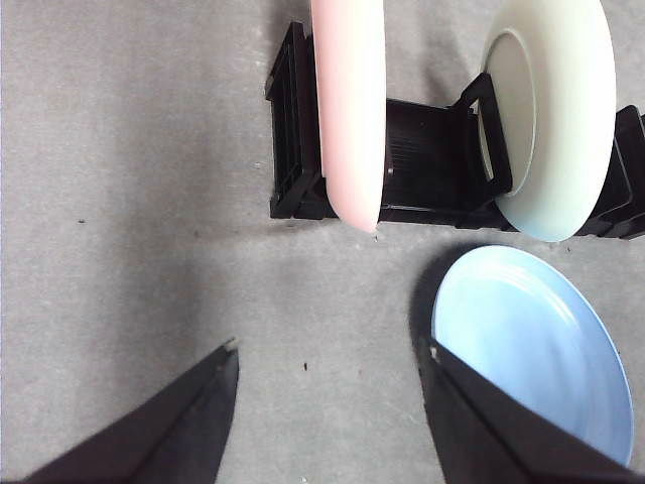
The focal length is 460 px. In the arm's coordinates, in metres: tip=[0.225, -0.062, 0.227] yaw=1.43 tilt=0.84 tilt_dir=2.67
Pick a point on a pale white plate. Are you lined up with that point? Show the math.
Pale white plate: pixel (554, 111)
Going straight down, the gripper lands at: (224, 411)
Gap right in the picture ~ 0.155 m
Gap up in the picture ~ 0.157 m
Picture right, in the arm's axes = (cos(yaw), sin(yaw)) = (cos(1.43), sin(1.43)) = (0.140, 0.990)
Picture up, in the arm's axes = (-sin(yaw), cos(yaw)) = (-0.990, 0.140)
Move = gap right * picture right + gap up * picture up = 0.155 * (0.140, 0.990) + 0.157 * (-0.990, 0.140) = (-0.134, 0.175) m
New position = tip + move = (0.225, -0.062) + (-0.134, 0.175) = (0.091, 0.113) m
Distance to move = sqrt((-0.134)**2 + 0.175**2) = 0.220 m
Lined up (within 0.02 m)? 0.220 >= 0.02, so no
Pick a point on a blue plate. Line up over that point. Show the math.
Blue plate: pixel (523, 334)
Going straight down, the gripper lands at: (224, 411)
Gap right in the picture ~ 0.255 m
Gap up in the picture ~ 0.068 m
Picture right, in the arm's axes = (cos(yaw), sin(yaw)) = (cos(1.43), sin(1.43)) = (0.140, 0.990)
Picture up, in the arm's axes = (-sin(yaw), cos(yaw)) = (-0.990, 0.140)
Move = gap right * picture right + gap up * picture up = 0.255 * (0.140, 0.990) + 0.068 * (-0.990, 0.140) = (-0.032, 0.262) m
New position = tip + move = (0.225, -0.062) + (-0.032, 0.262) = (0.193, 0.200) m
Distance to move = sqrt((-0.032)**2 + 0.262**2) = 0.264 m
Already lined up (within 0.02 m)? 0.264 >= 0.02, so no
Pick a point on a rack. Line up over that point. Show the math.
Rack: pixel (423, 162)
Going straight down, the gripper lands at: (224, 411)
Gap right in the picture ~ 0.158 m
Gap up in the picture ~ 0.215 m
Picture right, in the arm's axes = (cos(yaw), sin(yaw)) = (cos(1.43), sin(1.43)) = (0.140, 0.990)
Picture up, in the arm's axes = (-sin(yaw), cos(yaw)) = (-0.990, 0.140)
Move = gap right * picture right + gap up * picture up = 0.158 * (0.140, 0.990) + 0.215 * (-0.990, 0.140) = (-0.191, 0.187) m
New position = tip + move = (0.225, -0.062) + (-0.191, 0.187) = (0.034, 0.125) m
Distance to move = sqrt((-0.191)**2 + 0.187**2) = 0.267 m
Already lined up (within 0.02 m)? 0.267 >= 0.02, so no
